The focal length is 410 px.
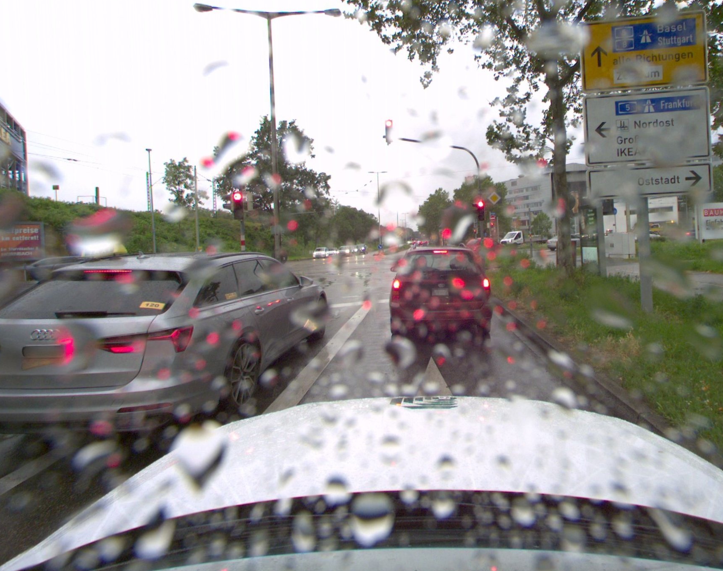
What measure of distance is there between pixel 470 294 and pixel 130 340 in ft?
14.2

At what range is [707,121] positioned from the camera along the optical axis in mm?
5585

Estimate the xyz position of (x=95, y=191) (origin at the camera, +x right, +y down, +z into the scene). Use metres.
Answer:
(-26.16, -9.57, 44.57)

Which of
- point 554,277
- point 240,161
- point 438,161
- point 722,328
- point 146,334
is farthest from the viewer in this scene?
point 240,161

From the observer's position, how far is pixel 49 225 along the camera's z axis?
34086 mm

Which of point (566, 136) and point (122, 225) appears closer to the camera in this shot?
point (566, 136)

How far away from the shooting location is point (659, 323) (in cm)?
552

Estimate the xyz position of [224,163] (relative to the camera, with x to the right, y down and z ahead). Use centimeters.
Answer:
(-1953, -1778, 6180)

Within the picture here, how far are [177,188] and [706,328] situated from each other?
52.1 m

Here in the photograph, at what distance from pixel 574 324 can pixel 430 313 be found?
2.68 metres

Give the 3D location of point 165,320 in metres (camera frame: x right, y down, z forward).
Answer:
(-1.42, 0.24, 3.32)

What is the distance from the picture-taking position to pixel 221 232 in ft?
198

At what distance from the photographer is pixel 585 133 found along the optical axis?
613 cm

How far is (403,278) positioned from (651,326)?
383cm

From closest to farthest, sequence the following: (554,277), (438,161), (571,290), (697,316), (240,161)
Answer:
(697,316), (571,290), (554,277), (438,161), (240,161)

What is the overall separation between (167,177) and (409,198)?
4740 cm

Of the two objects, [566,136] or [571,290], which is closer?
[566,136]

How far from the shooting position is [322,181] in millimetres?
67471

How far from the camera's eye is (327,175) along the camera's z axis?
67.6 metres

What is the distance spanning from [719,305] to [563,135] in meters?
3.71

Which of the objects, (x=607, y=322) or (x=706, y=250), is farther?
(x=706, y=250)

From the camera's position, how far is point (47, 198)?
38.1 meters

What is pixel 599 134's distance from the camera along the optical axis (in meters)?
6.06
